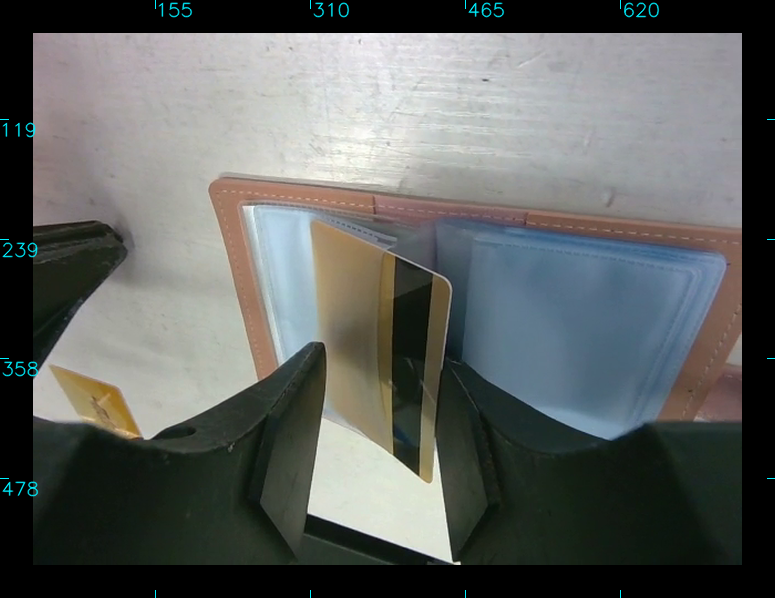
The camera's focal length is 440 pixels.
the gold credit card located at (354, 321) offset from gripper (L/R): 7 mm left
